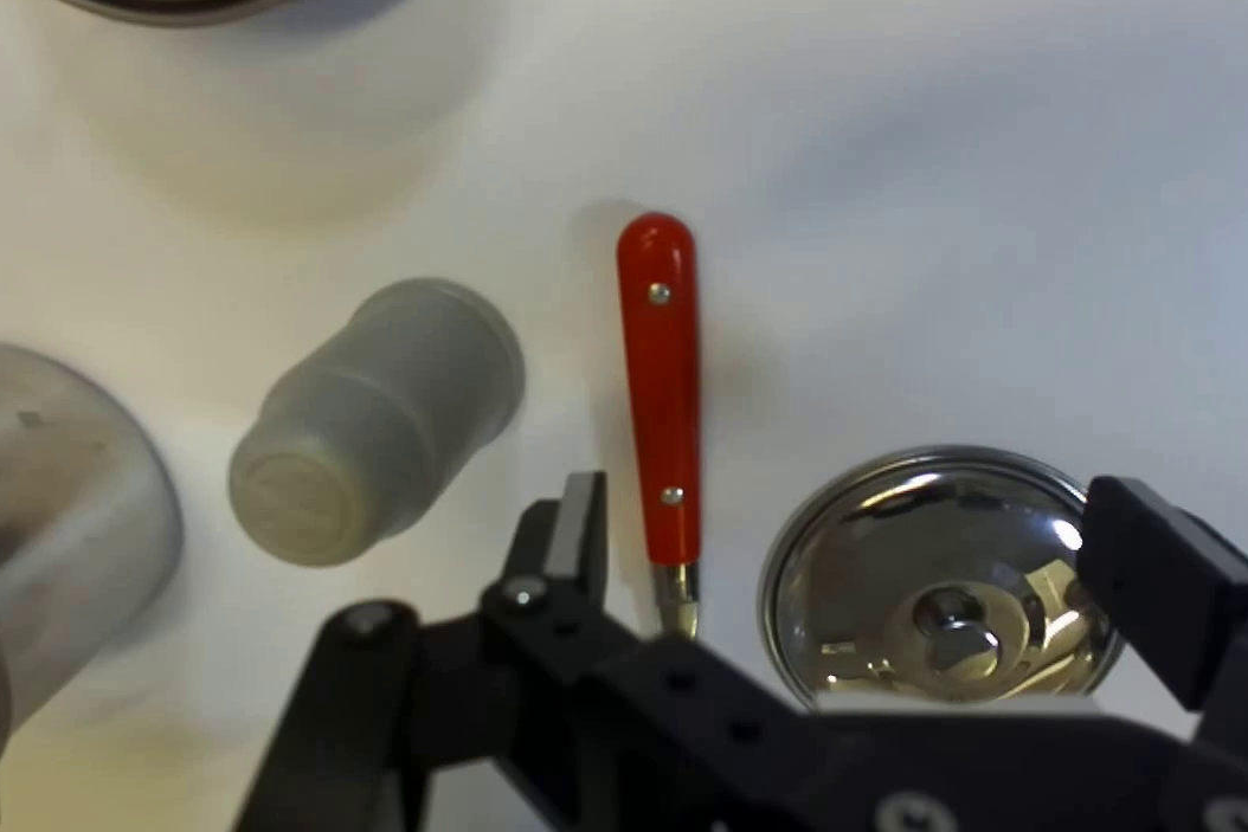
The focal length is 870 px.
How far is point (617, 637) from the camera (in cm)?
10.5
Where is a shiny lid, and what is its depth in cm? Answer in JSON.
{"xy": [925, 560], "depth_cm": 21.6}
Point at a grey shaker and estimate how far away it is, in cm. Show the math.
Position in the image: (380, 417)
Edges: (307, 357), (442, 493)
Span in pixels = sqrt((442 - 307)^2 + (493 - 357)^2) = 192 px
Actual span: about 3.7 cm
Distance from the camera = focal length * actual span / span in pixels = 870 * 3.7 / 192 = 16.8 cm
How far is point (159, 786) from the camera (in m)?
0.283
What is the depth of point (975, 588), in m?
0.216
